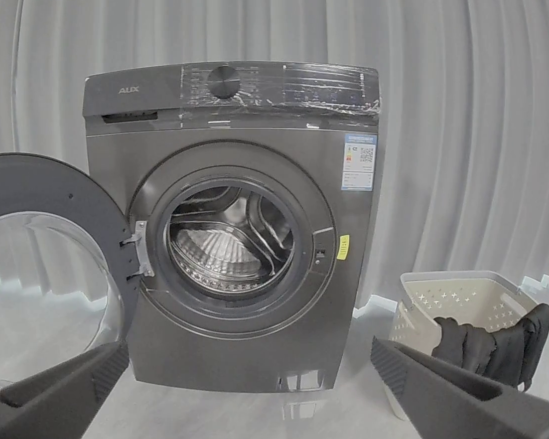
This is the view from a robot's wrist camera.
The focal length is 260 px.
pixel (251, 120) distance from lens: 45 centimeters
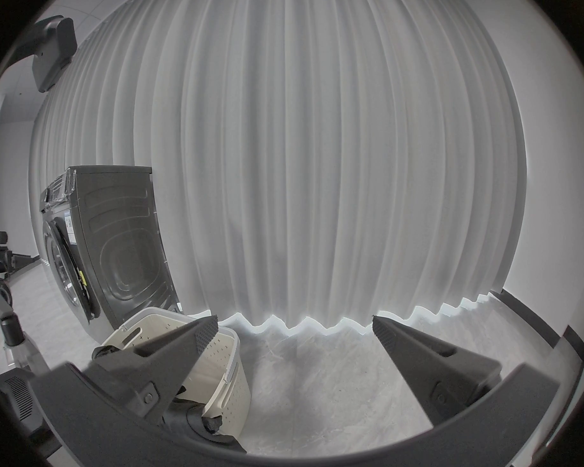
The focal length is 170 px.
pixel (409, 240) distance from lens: 65 centimeters
